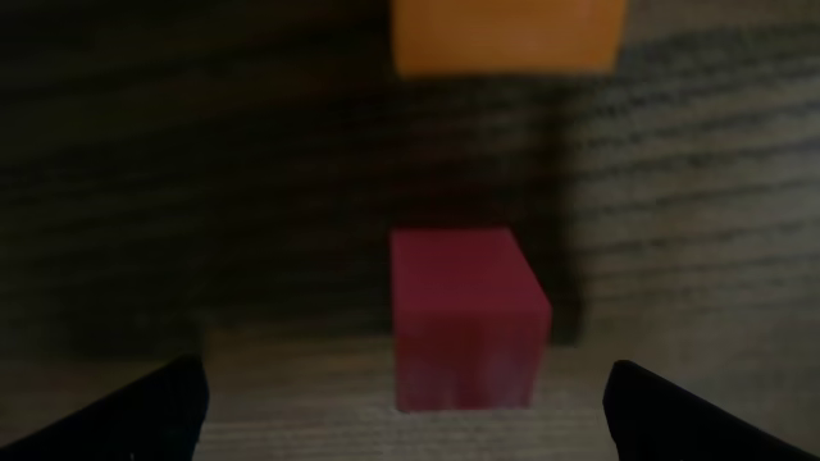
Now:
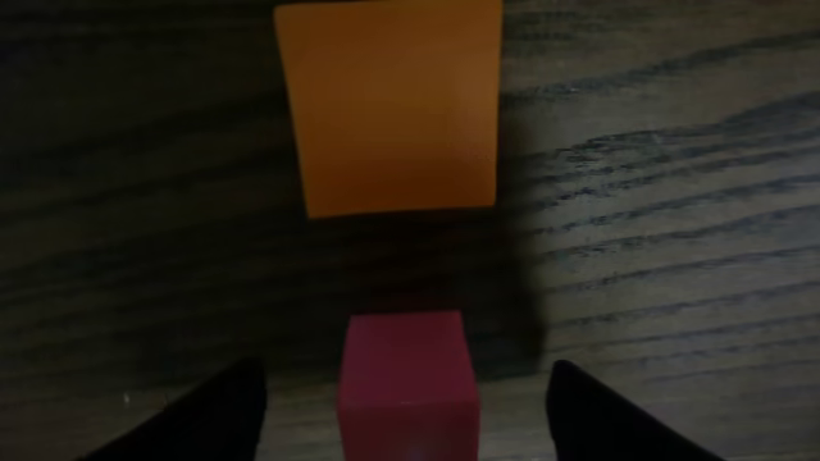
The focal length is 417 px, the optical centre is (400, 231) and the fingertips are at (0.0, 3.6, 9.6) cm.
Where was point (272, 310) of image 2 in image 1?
[304, 224]
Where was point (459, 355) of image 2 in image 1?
[518, 269]
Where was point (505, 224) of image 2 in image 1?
[565, 133]
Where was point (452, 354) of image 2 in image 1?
[511, 268]
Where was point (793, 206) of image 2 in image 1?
out of view
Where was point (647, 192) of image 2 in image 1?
[725, 102]
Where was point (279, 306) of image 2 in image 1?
[313, 220]
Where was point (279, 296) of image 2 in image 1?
[314, 208]
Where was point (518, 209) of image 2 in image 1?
[580, 116]
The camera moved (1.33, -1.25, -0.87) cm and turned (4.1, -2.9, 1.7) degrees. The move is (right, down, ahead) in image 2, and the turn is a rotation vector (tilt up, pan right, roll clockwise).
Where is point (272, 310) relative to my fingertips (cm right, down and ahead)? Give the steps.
Match in image 1: (304, 224)
Lens distortion: small
With the camera's turn undone = (304, 224) rotated by (-4.1, 2.9, -1.7) degrees = (326, 256)
Shift in x = 326 − 272 = 54 px
Pixels from centre = 326 − 400 = -74 px
Depth = (focal length × move right − pixels from centre × move ahead) / shift = (417 × 1.33 − (-74) × (-0.87)) / 54 = (554.61 − 64.38) / 54 = 490.23 / 54 = 9.1 cm
Right of the camera = (x − centre x) × depth / focal length = (272 − 400) × 9.1 / 417 = -2.8 cm
Down from the camera = (y − centre y) × depth / focal length = (310 − 231) × 9.1 / 417 = 1.7 cm
From the fingertips = (right, down, depth) − fingertips = (-2.8, 1.7, 9.1) − (0.0, 3.6, 9.6) = (-2.8, -1.9, -0.5) cm
Between the fingers? no
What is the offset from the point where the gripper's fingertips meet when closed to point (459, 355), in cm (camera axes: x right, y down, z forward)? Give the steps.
Match in image 1: (518, 269)
Lens distortion: small
With the camera's turn undone = (518, 269) rotated by (-4.1, 2.9, -1.7) degrees = (544, 296)
Shift in x = 544 − 459 = 85 px
Pixels from centre = 544 − 400 = 144 px
Depth = (focal length × move right − pixels from centre × move ahead) / shift = (417 × 1.33 − 144 × (-0.87)) / 85 = (554.61 − (-125.28)) / 85 = 679.89 / 85 = 8.0 cm
Right of the camera = (x − centre x) × depth / focal length = (459 − 400) × 8.0 / 417 = 1.1 cm
Down from the camera = (y − centre y) × depth / focal length = (355 − 231) × 8.0 / 417 = 2.4 cm
From the fingertips = (right, down, depth) − fingertips = (1.1, 2.4, 8.0) − (0.0, 3.6, 9.6) = (1.1, -1.2, -1.6) cm
Between the fingers? maybe
